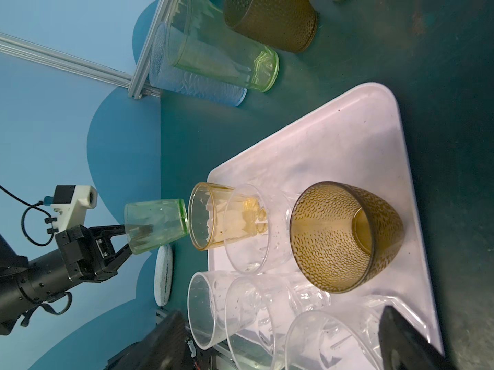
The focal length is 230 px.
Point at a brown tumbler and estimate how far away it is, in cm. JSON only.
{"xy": [280, 23], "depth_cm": 25.6}
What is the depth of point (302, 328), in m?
0.173
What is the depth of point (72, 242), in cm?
31.1
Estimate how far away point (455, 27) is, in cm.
18.1
